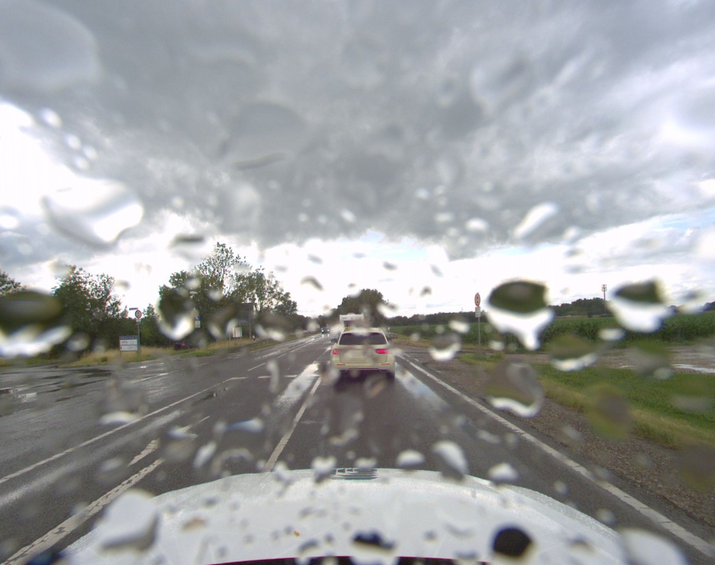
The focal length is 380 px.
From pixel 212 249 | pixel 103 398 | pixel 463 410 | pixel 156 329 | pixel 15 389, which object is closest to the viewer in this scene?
pixel 463 410

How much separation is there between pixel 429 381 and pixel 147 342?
53.8 metres

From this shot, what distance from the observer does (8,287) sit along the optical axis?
46.2 meters

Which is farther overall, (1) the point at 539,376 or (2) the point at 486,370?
(2) the point at 486,370

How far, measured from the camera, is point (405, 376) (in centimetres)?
984

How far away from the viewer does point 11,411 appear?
8368 mm

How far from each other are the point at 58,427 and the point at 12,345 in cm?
5663

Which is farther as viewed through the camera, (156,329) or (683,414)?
(156,329)

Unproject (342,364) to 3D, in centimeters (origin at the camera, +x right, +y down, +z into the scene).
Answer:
(-41, 216, 996)

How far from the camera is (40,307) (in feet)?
159

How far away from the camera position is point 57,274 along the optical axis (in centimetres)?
4265

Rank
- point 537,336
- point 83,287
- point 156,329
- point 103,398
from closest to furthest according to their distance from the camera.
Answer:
point 103,398 < point 537,336 < point 83,287 < point 156,329

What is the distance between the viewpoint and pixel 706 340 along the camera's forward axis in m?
26.6

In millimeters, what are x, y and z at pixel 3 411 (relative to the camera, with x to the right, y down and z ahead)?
(-8442, 3008, 8479)

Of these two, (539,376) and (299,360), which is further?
(299,360)

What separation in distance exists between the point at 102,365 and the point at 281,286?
40.7m

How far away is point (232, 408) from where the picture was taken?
7.28 metres

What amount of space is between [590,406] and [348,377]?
5.38m

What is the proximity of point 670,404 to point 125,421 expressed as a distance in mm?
11736

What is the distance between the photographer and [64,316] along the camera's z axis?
133 ft

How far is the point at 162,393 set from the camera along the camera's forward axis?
9.89 m

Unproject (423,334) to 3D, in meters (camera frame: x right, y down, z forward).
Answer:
(9.49, 7.62, 55.97)

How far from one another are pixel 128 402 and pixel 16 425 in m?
2.05
